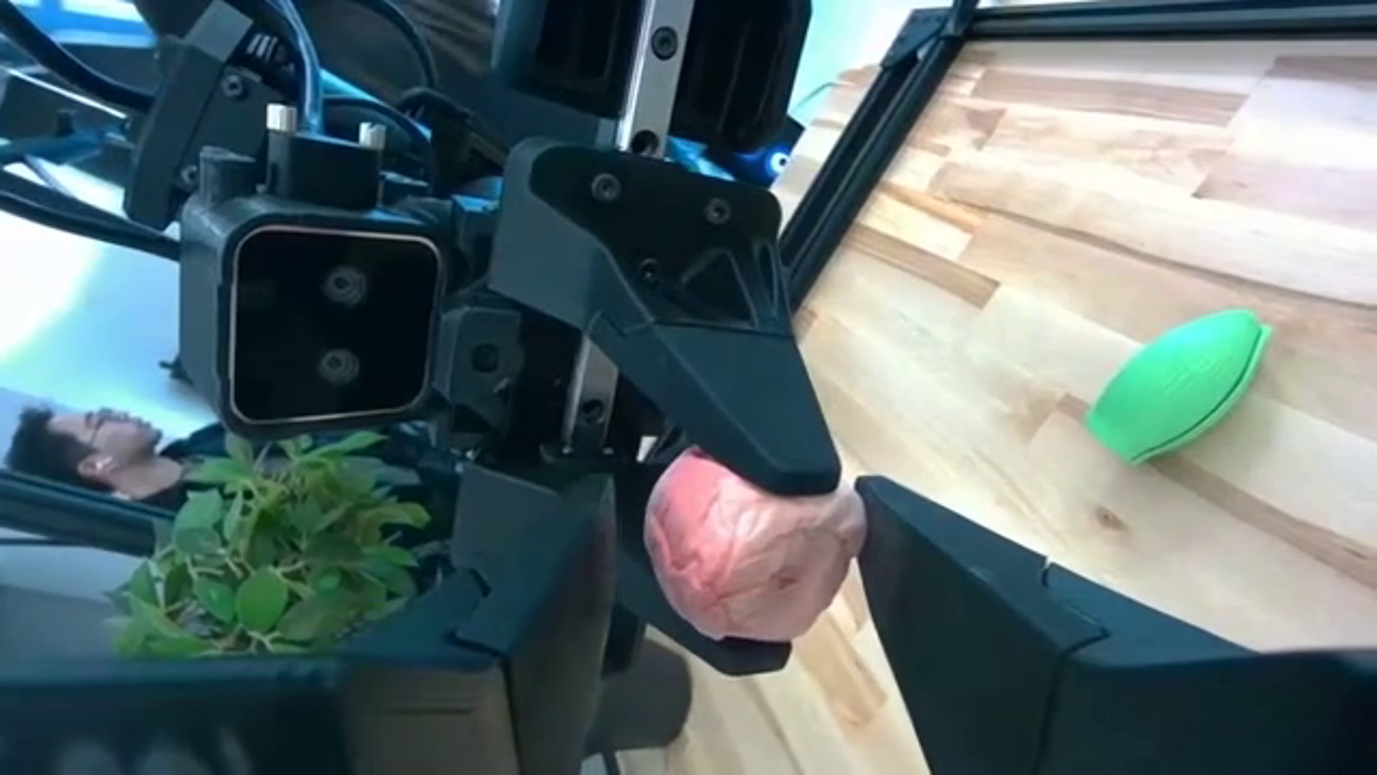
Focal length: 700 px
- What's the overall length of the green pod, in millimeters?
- 89 millimeters
